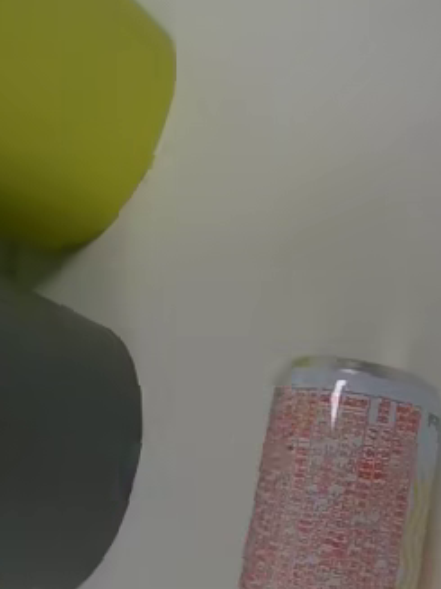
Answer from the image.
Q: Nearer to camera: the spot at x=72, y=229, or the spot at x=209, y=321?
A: spot at x=209, y=321
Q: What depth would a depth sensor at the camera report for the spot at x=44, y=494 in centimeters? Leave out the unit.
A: 30.4
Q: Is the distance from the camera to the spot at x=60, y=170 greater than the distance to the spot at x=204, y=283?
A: Yes
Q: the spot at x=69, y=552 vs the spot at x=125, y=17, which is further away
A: spot at x=125, y=17
